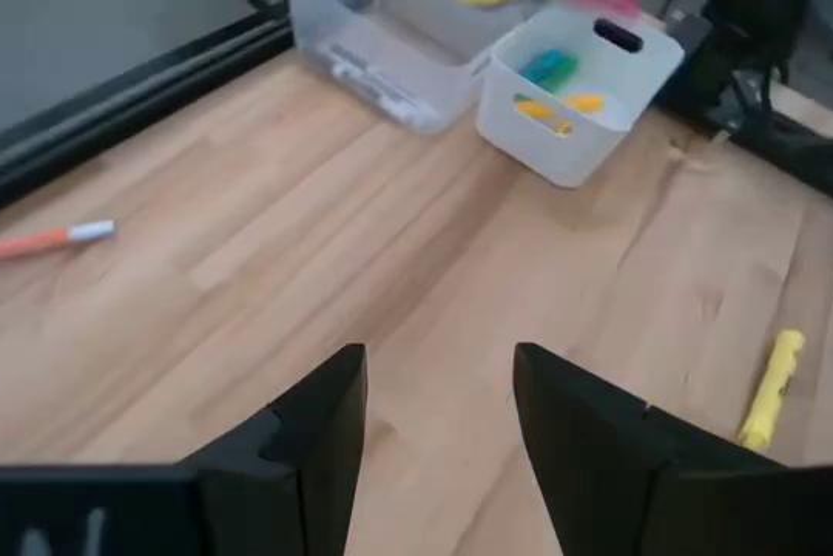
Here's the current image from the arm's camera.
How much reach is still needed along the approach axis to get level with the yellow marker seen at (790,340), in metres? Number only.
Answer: 0.271
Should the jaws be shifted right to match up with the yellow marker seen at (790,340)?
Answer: Yes
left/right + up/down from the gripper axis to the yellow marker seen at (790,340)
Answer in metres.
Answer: right by 0.311 / down by 0.128
